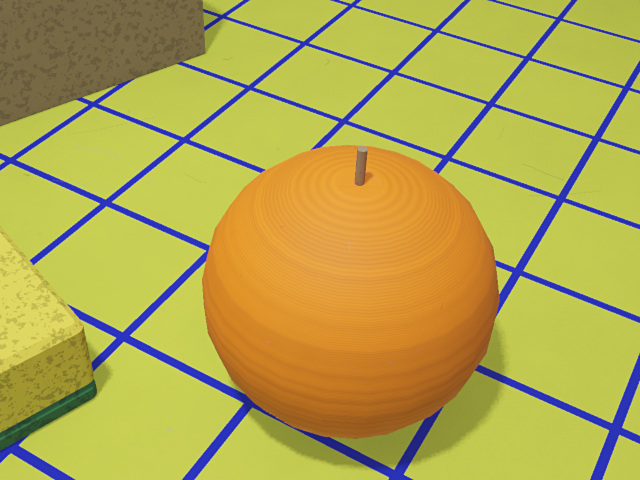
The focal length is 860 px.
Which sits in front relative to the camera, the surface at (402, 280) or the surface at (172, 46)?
surface at (402, 280)
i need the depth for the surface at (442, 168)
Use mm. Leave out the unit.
338
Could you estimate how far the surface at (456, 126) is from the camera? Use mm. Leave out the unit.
360
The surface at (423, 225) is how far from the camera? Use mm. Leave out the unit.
203
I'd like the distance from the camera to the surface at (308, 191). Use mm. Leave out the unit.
208
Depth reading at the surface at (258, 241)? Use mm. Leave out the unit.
205
